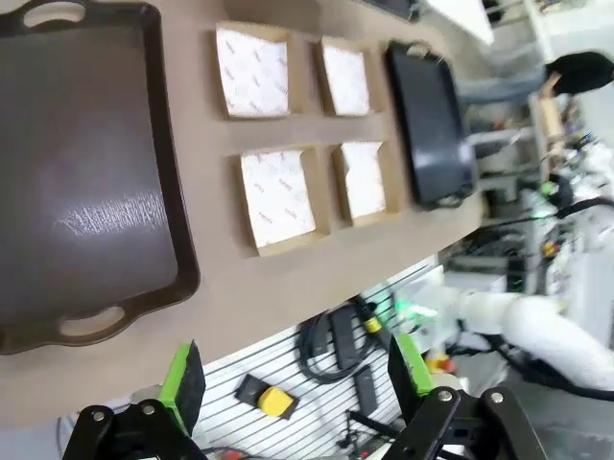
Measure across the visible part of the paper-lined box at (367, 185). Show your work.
True span ≈ 14.8 cm
Edges: (360, 141), (373, 222)
Apparent span = √((373 − 360)² + (222 − 141)²) = 82 px
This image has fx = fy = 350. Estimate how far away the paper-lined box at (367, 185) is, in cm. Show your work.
Distance = focal length × true span / apparent span = 350 × 14.8 / 82 = 63.2 cm
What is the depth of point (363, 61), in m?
0.621
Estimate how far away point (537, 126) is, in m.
1.604
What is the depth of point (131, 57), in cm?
36.3
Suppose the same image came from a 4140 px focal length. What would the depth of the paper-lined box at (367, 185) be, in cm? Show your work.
Distance = focal length × true span / apparent span = 4140 × 14.8 / 82 = 747.2 cm
